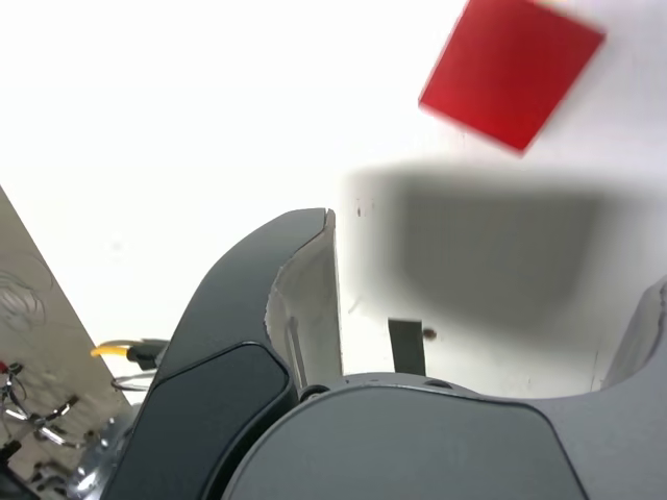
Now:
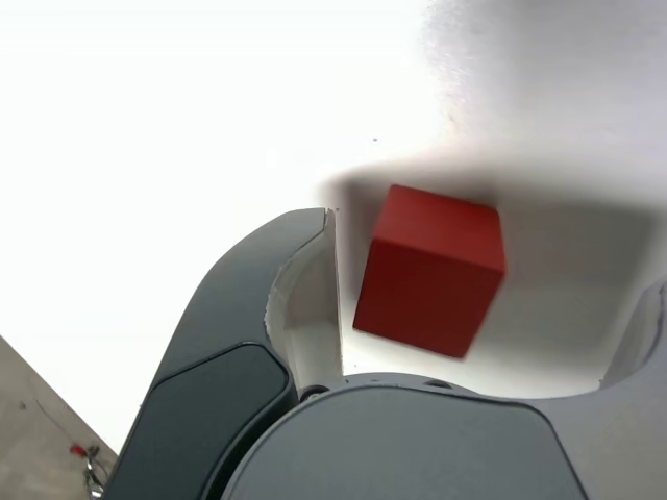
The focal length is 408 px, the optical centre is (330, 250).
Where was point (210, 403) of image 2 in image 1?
on the gripper
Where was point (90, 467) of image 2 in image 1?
[9, 384]
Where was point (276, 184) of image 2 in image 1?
out of view
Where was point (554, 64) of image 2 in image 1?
out of view
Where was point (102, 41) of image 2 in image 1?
out of view
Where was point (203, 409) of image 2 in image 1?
on the gripper
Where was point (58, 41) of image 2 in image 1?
out of view
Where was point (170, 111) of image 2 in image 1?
out of view
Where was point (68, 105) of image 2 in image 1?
out of view
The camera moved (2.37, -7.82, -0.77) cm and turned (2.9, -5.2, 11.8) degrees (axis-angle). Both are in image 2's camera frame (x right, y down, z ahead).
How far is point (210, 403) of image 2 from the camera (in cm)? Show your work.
Match in image 1: it moves with the camera, so can't triangulate
Depth ≈ 6.5 cm
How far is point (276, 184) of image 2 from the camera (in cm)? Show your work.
Match in image 1: out of view, so can't triangulate
Depth ≈ 16.8 cm
